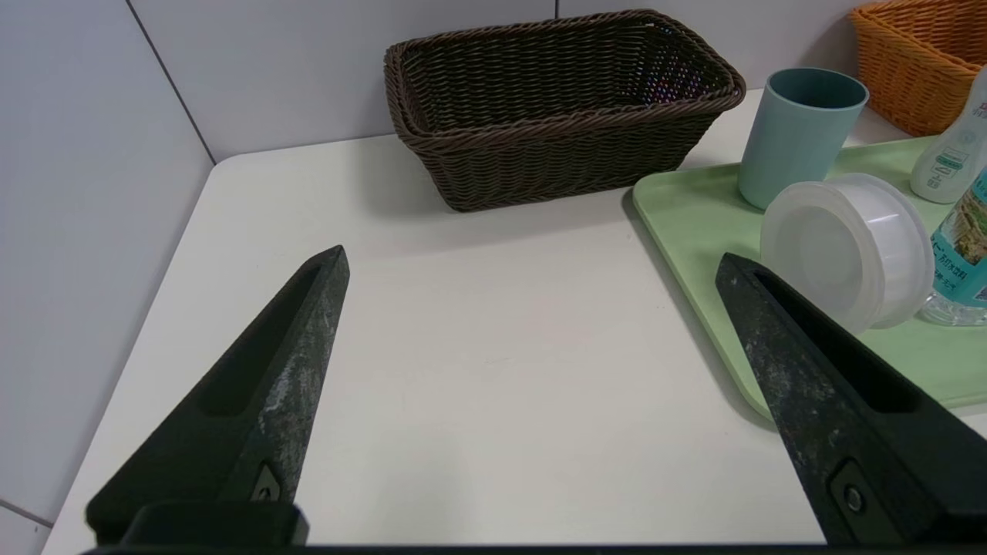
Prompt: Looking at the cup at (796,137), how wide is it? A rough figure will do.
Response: It's about 0.07 m across.

